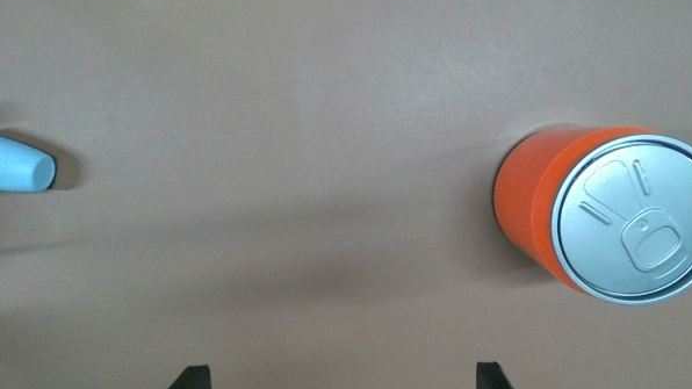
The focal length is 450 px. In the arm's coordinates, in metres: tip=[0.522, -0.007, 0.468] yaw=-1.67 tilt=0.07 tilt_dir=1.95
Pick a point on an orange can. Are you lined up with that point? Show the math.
Orange can: pixel (610, 216)
Spot straight below the gripper: (383, 198)
Offset right in the picture ≈ 0.221 m
Offset up in the picture ≈ 0.009 m, ignoring height (the point only appears below the landing spot because of the viewpoint)
Picture right, in the arm's axes = (cos(yaw), sin(yaw)) = (cos(-1.67), sin(-1.67)) = (-0.099, -0.995)
Picture up, in the arm's axes = (-sin(yaw), cos(yaw)) = (0.995, -0.099)
Move = offset right × picture right + offset up × picture up = 0.221 × (-0.099, -0.995) + 0.009 × (0.995, -0.099) = (-0.013, -0.221) m
New position = tip + move = (0.522, -0.007) + (-0.013, -0.221) = (0.509, -0.228) m
Length of the move = √((-0.013)² + (-0.221)²) = 0.221 m
Lined up (within 0.02 m)? 0.221 ≥ 0.02, so no
